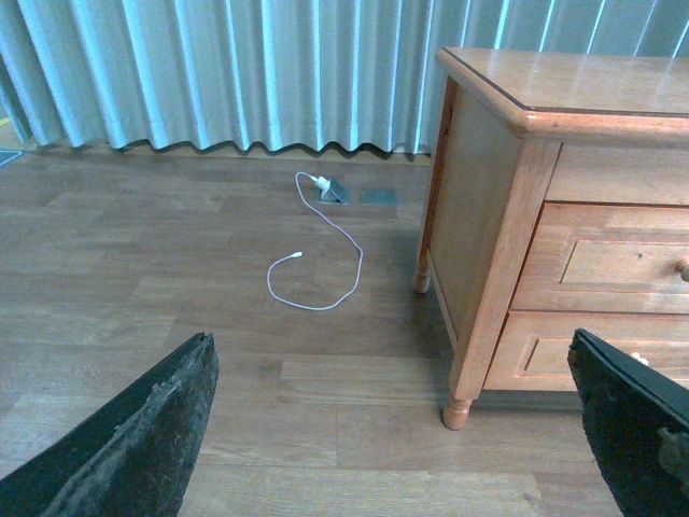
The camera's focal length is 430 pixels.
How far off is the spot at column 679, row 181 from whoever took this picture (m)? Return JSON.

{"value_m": 0.43}

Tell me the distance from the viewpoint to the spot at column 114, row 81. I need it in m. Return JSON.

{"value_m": 1.57}

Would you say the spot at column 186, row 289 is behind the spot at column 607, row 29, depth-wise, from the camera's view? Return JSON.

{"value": false}

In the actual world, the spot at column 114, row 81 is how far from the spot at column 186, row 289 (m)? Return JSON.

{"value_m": 1.04}

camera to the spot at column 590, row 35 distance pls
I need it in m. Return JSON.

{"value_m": 1.49}

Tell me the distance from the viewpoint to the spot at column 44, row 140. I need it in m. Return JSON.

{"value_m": 1.73}

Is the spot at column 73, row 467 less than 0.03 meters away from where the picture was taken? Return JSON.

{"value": false}

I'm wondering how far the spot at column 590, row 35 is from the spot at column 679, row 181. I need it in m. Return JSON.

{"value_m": 1.38}

